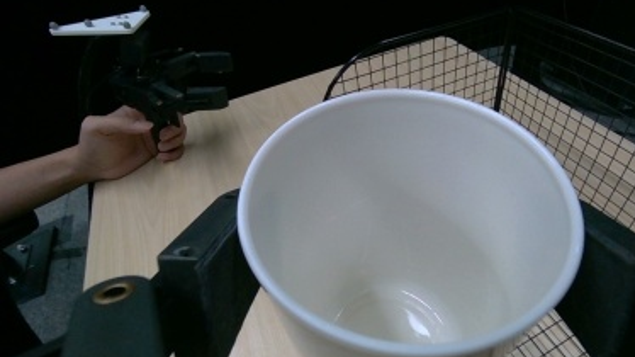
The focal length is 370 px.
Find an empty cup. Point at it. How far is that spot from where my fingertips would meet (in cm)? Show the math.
Where the fingertips would meet: at (388, 201), depth ~ 11.2 cm
Empty cup: at (408, 232), depth ~ 11.9 cm
Ahead = object depth - fingertip depth = 11.9 - 11.2 = 0.7 cm
Right of the fingertips ~ 0.7 cm
Down from the fingertips ~ 1.0 cm
Distance = sqrt(ahead**2 + right**2 + down**2) = sqrt(0.7**2 + 0.7**2 + 1.0**2) = 1.4 cm
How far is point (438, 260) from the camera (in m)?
0.12
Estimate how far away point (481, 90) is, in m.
0.53
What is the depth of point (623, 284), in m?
0.06
